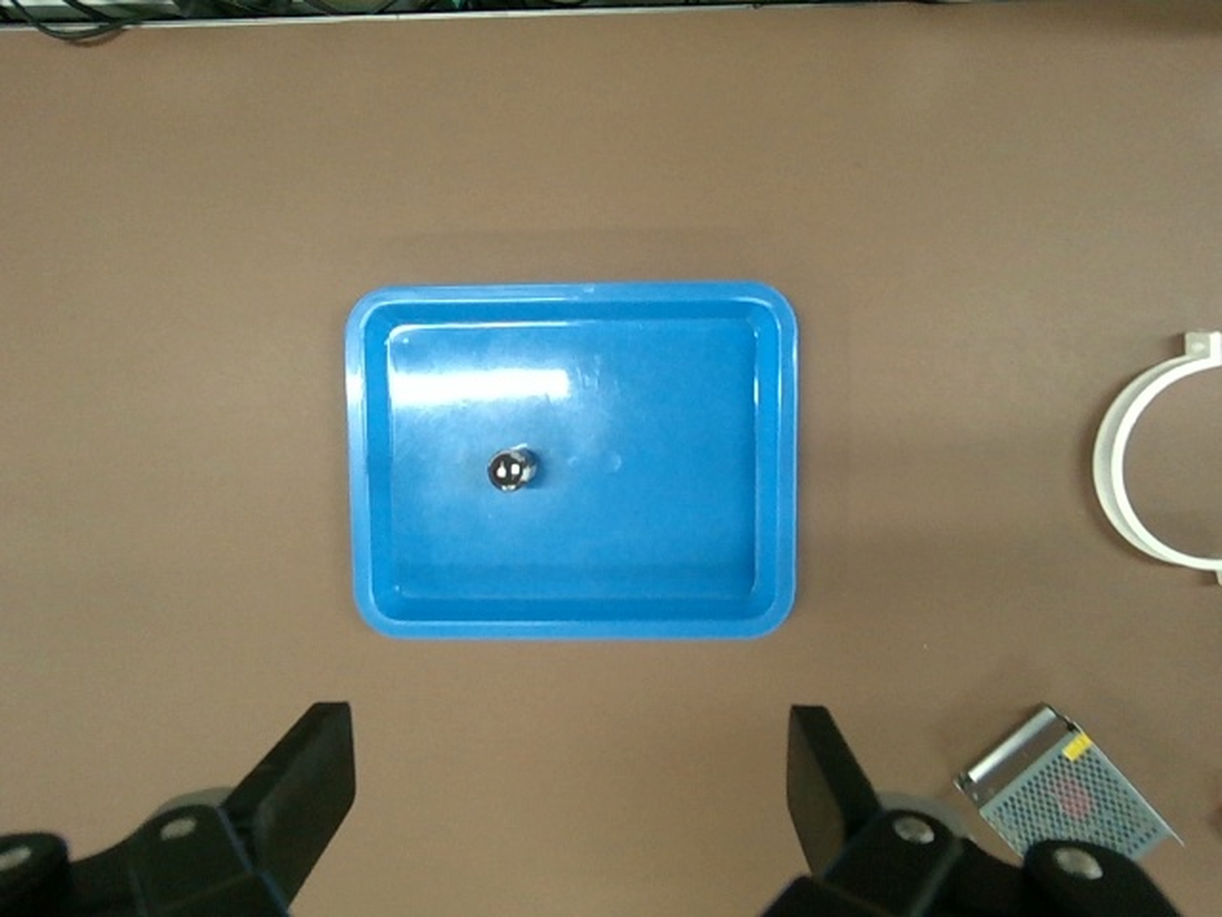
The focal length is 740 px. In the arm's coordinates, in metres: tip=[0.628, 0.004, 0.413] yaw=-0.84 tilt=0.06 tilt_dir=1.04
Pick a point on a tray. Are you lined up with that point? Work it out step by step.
Tray: pixel (573, 302)
Spot straight below the gripper: (614, 527)
Error right in the image ~ -0.026 m
Error up in the image ~ 0.171 m
Image right, in the arm's axes = (cos(yaw), sin(yaw)) = (cos(-0.84), sin(-0.84)) = (0.667, -0.745)
Image up, in the arm's axes = (-sin(yaw), cos(yaw)) = (0.745, 0.667)
Move = error right * image right + error up * image up = -0.026 * (0.667, -0.745) + 0.171 * (0.745, 0.667) = (0.110, 0.133) m
Target = tip + move = (0.628, 0.004) + (0.110, 0.133) = (0.738, 0.137) m
Length of the move = sqrt(0.110**2 + 0.133**2) = 0.173 m
Lined up (within 0.02 m)? 0.173 >= 0.02, so no
